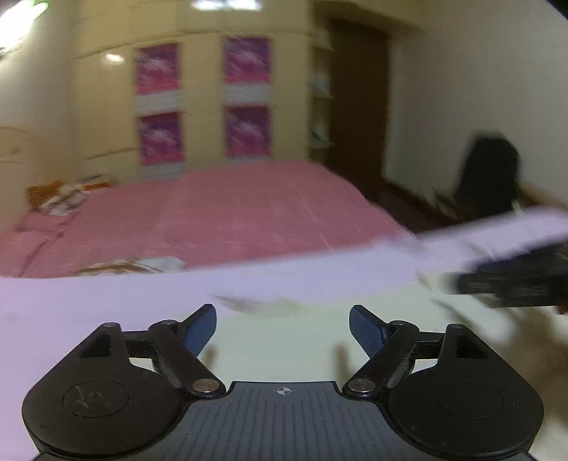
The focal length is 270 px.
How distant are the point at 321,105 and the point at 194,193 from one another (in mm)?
1898

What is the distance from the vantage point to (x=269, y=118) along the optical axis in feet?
6.720

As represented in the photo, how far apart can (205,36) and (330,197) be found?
5.633 ft

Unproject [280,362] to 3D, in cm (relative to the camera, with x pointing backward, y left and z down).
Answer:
(-15.3, 0.1, 7.2)

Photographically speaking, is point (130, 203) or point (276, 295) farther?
point (130, 203)

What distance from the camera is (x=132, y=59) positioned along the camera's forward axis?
1.469 m

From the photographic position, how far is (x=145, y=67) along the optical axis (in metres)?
1.544

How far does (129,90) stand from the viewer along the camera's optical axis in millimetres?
1608

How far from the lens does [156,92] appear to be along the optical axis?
1.693m

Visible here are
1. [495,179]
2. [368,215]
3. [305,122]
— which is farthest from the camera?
[305,122]

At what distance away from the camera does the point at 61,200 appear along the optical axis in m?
1.145

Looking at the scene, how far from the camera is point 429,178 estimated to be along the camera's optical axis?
2407mm

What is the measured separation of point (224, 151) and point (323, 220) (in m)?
1.472

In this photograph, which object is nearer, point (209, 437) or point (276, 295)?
point (209, 437)

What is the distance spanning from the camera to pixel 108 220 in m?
1.065

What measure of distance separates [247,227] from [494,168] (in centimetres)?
183.1

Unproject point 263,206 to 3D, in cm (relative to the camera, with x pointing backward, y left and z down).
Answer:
(-108.6, 7.7, -16.9)

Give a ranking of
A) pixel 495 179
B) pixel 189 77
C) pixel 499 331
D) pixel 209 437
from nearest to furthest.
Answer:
pixel 209 437, pixel 499 331, pixel 495 179, pixel 189 77

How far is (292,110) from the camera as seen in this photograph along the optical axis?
2.050 metres

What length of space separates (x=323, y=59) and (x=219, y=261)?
2513 millimetres

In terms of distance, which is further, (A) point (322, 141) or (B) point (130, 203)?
(A) point (322, 141)

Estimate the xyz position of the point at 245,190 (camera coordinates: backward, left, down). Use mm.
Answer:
(-1266, 176, -276)

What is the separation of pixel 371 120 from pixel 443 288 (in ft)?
9.817
